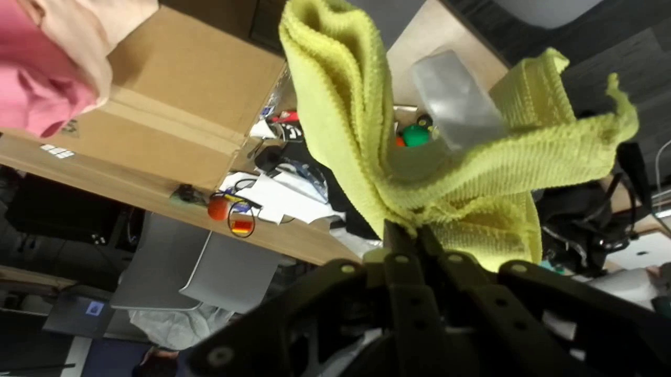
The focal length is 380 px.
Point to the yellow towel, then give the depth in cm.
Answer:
(472, 173), 14.7 cm

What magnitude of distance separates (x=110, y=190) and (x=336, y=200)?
801 millimetres

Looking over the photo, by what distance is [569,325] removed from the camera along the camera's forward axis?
0.358 ft

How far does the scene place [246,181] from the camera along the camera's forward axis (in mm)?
1157

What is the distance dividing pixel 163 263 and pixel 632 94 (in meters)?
2.117

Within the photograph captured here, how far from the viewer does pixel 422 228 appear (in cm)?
15.5

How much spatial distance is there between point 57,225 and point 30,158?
1234mm

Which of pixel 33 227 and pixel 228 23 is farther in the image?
pixel 33 227

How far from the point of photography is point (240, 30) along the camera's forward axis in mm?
401

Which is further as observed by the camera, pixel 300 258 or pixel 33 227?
pixel 33 227

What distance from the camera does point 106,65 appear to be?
401mm

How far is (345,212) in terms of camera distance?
1.181 m

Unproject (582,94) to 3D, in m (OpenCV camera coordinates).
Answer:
(1.067, -0.420, 1.673)

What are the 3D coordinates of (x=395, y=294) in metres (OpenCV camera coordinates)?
(0.015, 0.027, 0.100)

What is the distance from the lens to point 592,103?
171.4 cm

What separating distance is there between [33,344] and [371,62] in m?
3.179

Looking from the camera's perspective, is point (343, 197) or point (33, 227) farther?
point (33, 227)

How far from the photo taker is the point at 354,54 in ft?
0.497
